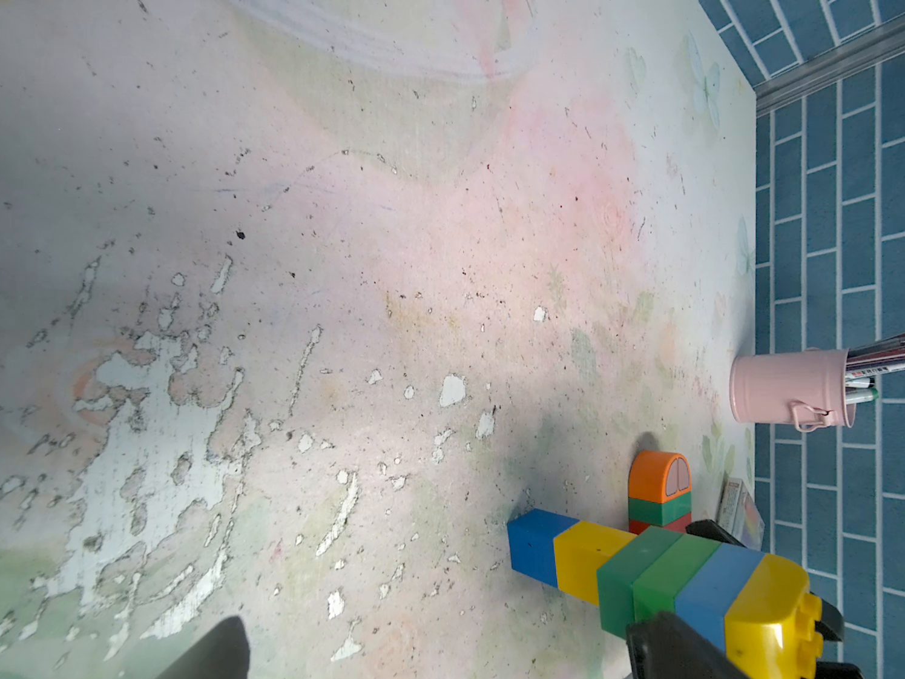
With 5.1 centimetres more along my pointing direction, would I still be short of the green brick near (648, 546)?

yes

The studded yellow brick near (588, 543) is on the left or the right of the end effector?

right

Say whether the green brick near (648, 546) is left of the gripper.

no

What advance is still needed to bring the fingertips level with the studded yellow brick near (588, 543)? (Unit: cm) No need to be exact. Number only.

12

